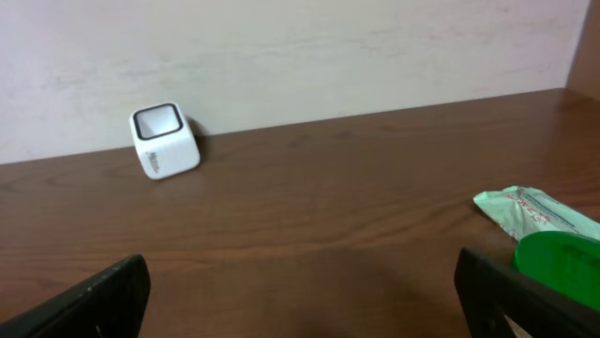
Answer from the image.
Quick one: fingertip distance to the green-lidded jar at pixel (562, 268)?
roughly 18.5 cm
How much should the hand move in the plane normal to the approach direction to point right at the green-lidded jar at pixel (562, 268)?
16.1 cm to the right, 6.0 cm down
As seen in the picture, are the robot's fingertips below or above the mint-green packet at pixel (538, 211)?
below
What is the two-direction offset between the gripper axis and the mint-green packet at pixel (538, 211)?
23.2 cm to the right, 8.8 cm down
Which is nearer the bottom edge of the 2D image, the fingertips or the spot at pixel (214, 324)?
the spot at pixel (214, 324)
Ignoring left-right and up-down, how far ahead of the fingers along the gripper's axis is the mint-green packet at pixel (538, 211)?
roughly 17.7 cm
